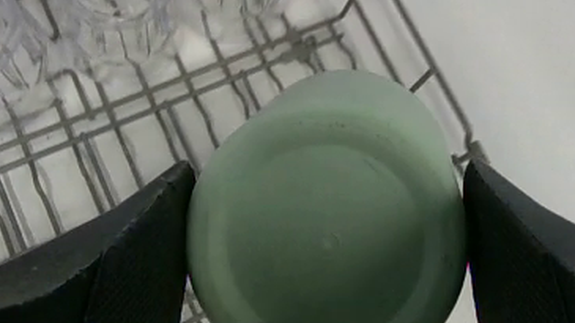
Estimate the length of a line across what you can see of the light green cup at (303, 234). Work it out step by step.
Actual span: about 5.7 cm
Opposite edges: (190, 257), (460, 203)
Apparent span = sqrt((460 - 190)^2 + (257 - 203)^2) = 275 px
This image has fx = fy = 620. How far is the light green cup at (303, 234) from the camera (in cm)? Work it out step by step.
Depth = focal length * actual span / apparent span = 620 * 5.7 / 275 = 12.9 cm
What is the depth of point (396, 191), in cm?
12.5
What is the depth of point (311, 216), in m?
0.12
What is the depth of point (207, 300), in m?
0.13
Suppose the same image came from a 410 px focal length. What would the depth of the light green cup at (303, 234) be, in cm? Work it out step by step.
Depth = focal length * actual span / apparent span = 410 * 5.7 / 275 = 8.5 cm
